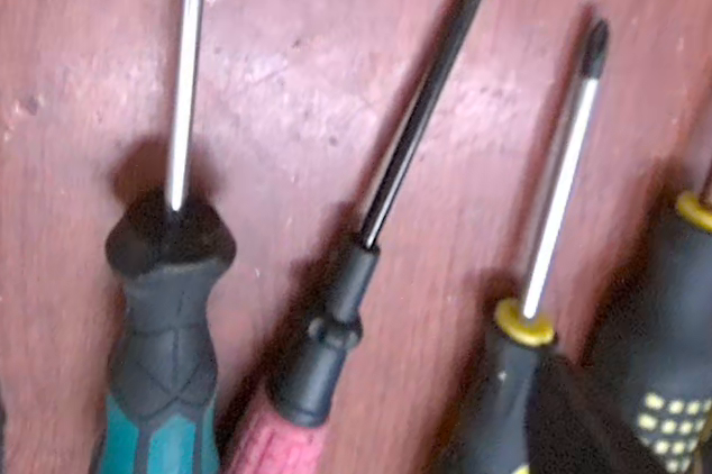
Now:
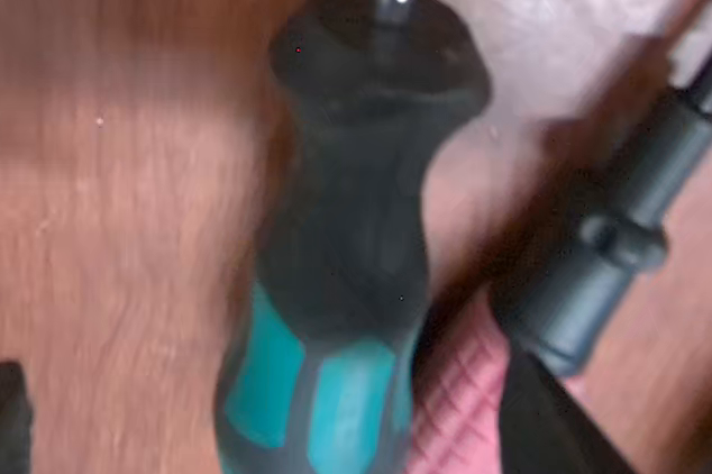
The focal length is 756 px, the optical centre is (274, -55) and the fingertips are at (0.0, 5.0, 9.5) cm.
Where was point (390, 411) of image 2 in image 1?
[198, 466]
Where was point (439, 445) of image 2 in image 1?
out of view
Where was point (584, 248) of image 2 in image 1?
[311, 341]
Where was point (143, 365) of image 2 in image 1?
out of view
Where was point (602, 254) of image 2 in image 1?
[321, 343]
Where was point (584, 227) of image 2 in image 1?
[310, 327]
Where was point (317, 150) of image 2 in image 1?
[136, 304]
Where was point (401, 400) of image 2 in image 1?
[207, 458]
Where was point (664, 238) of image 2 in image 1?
[359, 327]
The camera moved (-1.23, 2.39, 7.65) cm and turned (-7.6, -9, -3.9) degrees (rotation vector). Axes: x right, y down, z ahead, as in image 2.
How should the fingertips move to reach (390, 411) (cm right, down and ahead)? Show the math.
Same point in image 1: (198, 466)
Lens distortion: small
Corrected for the turn = (198, 466) rotated by (7.6, 9, 3.9) degrees = (289, 325)
Parallax in x = 289 - 390 = -101 px
Pixels from centre = 289 - 274 = 15 px
Depth = (focal length · move right - pixels from centre · move ahead) / parallax = (756 · (-1.23) - 15 · 7.65) / (-101) = (-929.88 - 114.75) / (-101) = -1044.63 / (-101) = 10.3 cm
Right of the camera ≈ 1.6 cm
Down from the camera ≈ 5.9 cm
From the fingertips = (right, down, depth) - fingertips = (1.6, 5.9, 10.3) - (0.0, 5.0, 9.5) = (1.6, 0.9, 0.8) cm
Between the fingers? maybe
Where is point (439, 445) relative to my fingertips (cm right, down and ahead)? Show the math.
Same point in image 1: out of view, so can't triangulate
Estimated depth ≈ 12.3 cm
Right of the camera ≈ 2.7 cm
Down from the camera ≈ 7.6 cm
From the fingertips = (right, down, depth) - fingertips = (2.7, 7.6, 12.3) - (0.0, 5.0, 9.5) = (2.7, 2.6, 2.8) cm
Between the fingers? no
